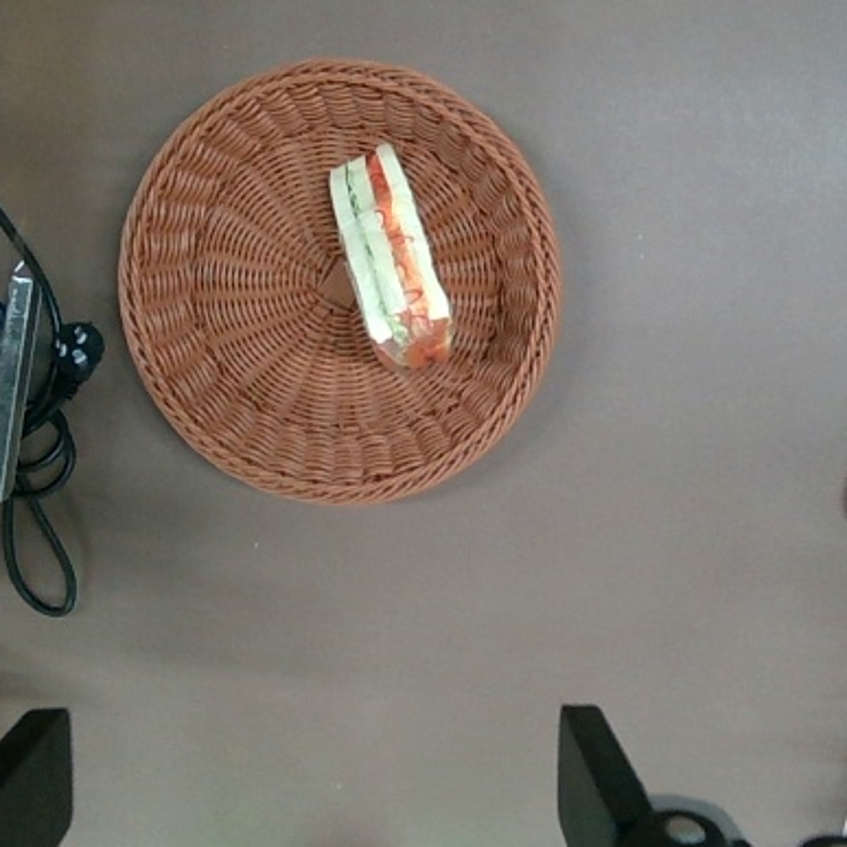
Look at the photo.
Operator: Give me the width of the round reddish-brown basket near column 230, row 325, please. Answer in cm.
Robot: 29.2 cm
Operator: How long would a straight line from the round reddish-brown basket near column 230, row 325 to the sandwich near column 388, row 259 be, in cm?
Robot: 15.3 cm
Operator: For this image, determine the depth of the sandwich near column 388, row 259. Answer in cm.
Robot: 51.1 cm
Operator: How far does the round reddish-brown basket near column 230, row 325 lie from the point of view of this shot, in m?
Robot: 0.604 m
